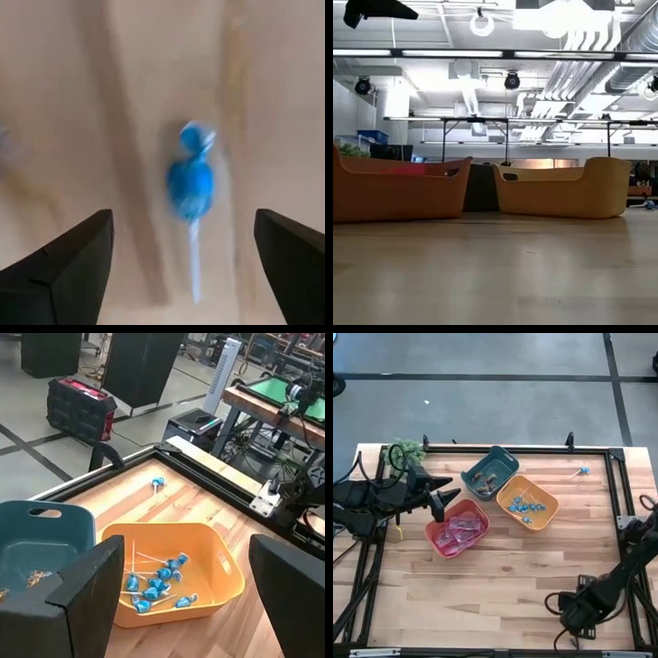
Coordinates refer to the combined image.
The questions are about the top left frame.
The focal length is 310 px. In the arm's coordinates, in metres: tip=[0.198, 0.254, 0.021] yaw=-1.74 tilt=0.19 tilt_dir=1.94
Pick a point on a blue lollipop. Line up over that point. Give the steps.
Blue lollipop: at (189, 188)
Spot straight below the gripper: (193, 196)
Error right in the image ≈ -0.003 m
Error up in the image ≈ 0.004 m
Image right, in the arm's axes = (cos(yaw), sin(yaw)) = (cos(-1.74), sin(-1.74)) = (-0.168, -0.986)
Image up, in the arm's axes = (-sin(yaw), cos(yaw)) = (0.986, -0.168)
Move = error right × image right + error up × image up = -0.003 × (-0.168, -0.986) + 0.004 × (0.986, -0.168) = (0.004, 0.002) m
Target = tip + move = (0.198, 0.254) + (0.004, 0.002) = (0.202, 0.256) m
Length of the move = √(0.004² + 0.002²) = 0.004 m
Lined up before the move (within 0.02 m)? 0.004 < 0.02, so yes
